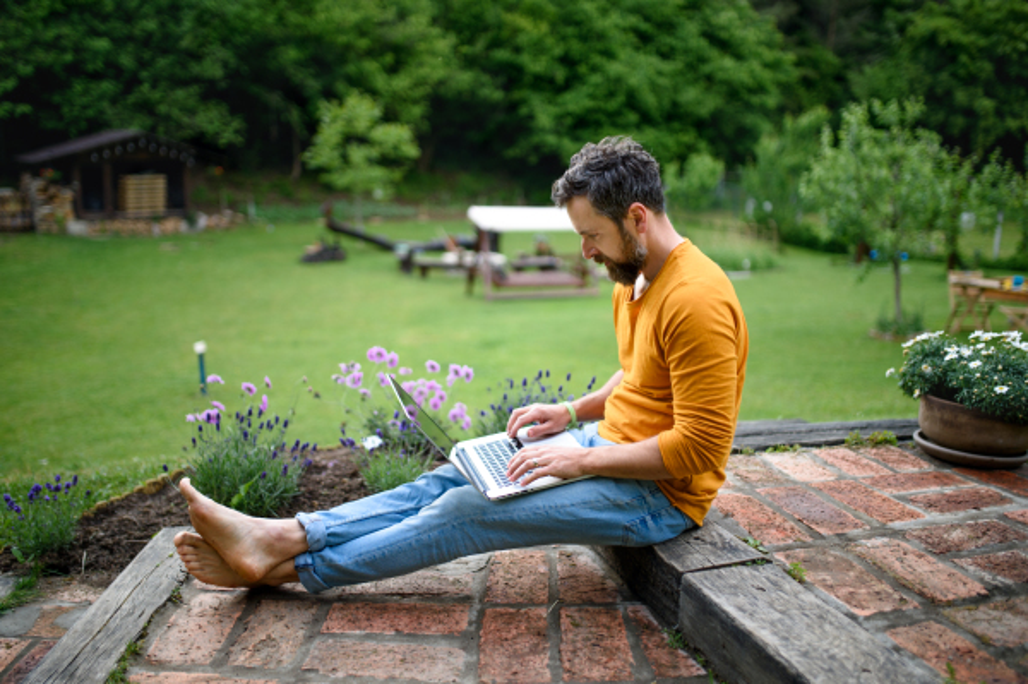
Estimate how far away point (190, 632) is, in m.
2.119
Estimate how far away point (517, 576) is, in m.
2.432
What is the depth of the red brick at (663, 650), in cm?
199.1
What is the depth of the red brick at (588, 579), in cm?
241.6
